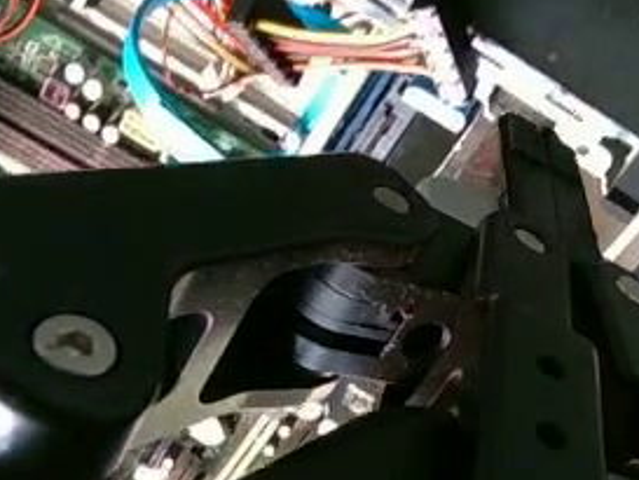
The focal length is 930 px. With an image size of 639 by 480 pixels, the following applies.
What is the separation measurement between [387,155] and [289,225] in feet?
0.463

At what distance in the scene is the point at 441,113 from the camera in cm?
22.2

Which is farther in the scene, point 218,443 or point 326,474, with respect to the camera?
point 218,443

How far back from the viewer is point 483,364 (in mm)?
91

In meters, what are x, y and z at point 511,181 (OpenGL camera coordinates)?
(0.031, 0.009, -0.146)

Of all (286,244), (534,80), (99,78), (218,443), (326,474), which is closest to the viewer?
(326,474)

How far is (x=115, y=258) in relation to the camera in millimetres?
90

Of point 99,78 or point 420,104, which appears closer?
point 420,104

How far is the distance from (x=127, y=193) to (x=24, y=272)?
18 mm

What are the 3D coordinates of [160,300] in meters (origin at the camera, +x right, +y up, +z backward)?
(-0.014, -0.006, -0.087)

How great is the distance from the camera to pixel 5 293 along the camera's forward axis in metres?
0.081

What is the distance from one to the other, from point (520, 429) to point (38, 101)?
0.370m

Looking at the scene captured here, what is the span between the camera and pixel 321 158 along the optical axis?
11.9cm

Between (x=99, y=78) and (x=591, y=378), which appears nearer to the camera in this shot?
(x=591, y=378)

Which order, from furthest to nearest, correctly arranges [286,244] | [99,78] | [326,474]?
[99,78] → [286,244] → [326,474]

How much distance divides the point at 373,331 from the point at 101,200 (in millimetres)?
38

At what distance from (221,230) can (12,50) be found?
1.132ft

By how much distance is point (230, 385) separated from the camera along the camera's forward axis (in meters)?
0.118

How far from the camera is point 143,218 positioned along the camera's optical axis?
3.80 inches

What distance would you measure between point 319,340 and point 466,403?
32 millimetres

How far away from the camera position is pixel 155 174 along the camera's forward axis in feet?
0.341

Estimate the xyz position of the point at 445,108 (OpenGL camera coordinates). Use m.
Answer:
(0.031, 0.032, -0.221)

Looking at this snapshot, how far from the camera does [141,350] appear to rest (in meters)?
0.082
